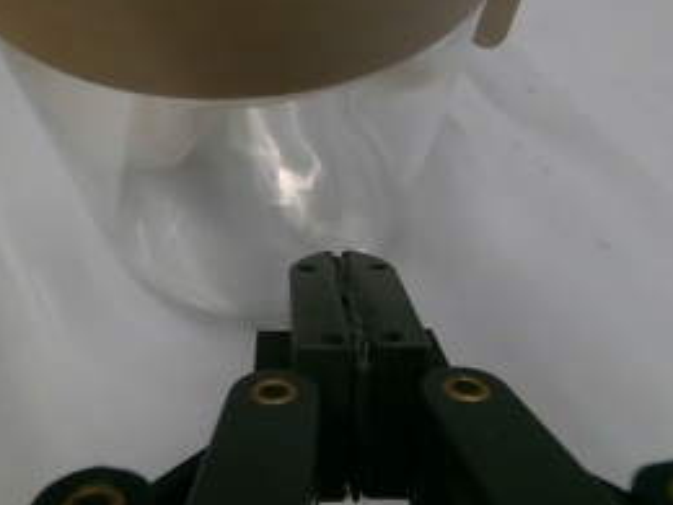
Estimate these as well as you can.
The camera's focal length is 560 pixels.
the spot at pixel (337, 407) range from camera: 75 mm
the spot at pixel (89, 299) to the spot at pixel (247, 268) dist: 38 mm
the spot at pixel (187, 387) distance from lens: 123 mm
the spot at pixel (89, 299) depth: 130 mm
